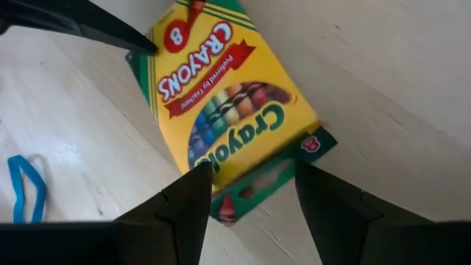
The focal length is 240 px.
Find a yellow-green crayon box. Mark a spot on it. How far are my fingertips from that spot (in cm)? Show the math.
Where the fingertips would meet: at (257, 172), depth ≈ 10.9 cm
Yellow-green crayon box: at (238, 118), depth ≈ 10.5 cm
Ahead = object depth − fingertip depth = 10.5 − 10.9 = -0.4 cm
Right of the fingertips ≈ -0.9 cm
Down from the fingertips ≈ -2.4 cm
Distance = √(ahead² + right² + down²) = √((-0.4)² + (-0.9)² + (-2.4)²) = 2.6 cm
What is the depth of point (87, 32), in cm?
10.8
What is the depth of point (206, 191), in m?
0.091
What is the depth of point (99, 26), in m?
0.107
